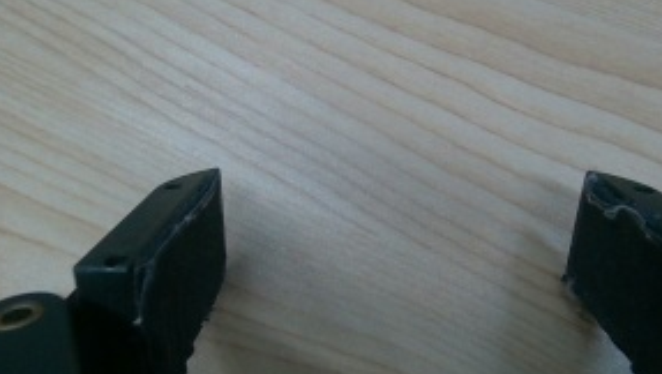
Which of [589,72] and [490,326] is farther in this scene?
[589,72]

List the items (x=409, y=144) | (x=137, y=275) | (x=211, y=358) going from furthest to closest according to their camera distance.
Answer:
1. (x=409, y=144)
2. (x=211, y=358)
3. (x=137, y=275)

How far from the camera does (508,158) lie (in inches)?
4.61

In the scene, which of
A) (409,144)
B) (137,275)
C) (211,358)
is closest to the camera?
(137,275)

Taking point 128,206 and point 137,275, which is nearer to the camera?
point 137,275

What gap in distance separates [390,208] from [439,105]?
32 millimetres

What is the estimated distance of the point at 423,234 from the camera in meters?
0.109

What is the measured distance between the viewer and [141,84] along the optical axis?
0.428 ft

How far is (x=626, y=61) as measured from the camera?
0.130 meters

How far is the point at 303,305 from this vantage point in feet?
0.338

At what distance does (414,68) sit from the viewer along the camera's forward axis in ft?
0.428

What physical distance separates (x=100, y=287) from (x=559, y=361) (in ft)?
0.273

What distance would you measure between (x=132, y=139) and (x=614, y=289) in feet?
0.351

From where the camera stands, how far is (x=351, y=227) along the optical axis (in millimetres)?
111

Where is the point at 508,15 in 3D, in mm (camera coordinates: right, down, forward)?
(50, -48, 138)

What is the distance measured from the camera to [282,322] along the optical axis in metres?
0.102

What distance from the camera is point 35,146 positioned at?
0.123 meters

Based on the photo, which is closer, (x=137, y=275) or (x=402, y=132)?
(x=137, y=275)

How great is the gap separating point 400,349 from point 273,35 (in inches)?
3.46

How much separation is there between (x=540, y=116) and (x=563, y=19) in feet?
0.115

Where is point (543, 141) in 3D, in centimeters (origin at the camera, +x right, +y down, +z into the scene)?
(5.1, -1.1, 11.9)

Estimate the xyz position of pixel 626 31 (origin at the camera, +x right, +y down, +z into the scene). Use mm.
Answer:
(82, -43, 134)

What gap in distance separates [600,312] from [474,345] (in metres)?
0.026
